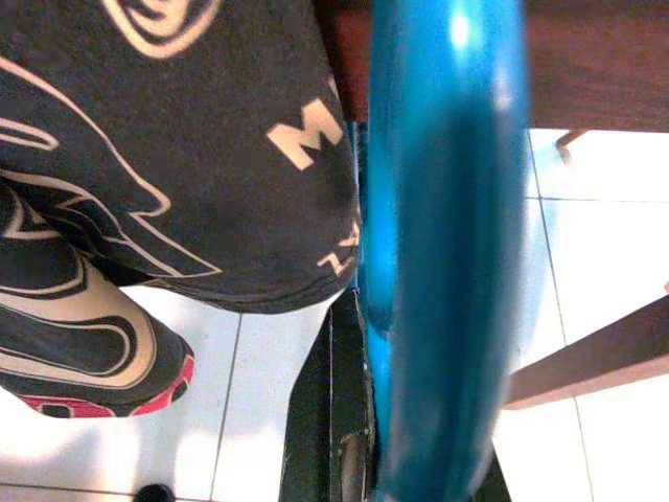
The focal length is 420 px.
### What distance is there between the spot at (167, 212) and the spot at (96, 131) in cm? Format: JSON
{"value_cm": 2.7}

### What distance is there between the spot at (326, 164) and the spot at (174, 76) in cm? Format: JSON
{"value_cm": 4.1}

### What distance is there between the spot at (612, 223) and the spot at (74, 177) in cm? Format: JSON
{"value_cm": 87.6}

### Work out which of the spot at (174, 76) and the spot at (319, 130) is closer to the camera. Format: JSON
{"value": "spot at (174, 76)"}

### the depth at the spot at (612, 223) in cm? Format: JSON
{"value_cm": 76.3}

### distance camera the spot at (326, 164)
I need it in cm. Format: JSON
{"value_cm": 10.2}

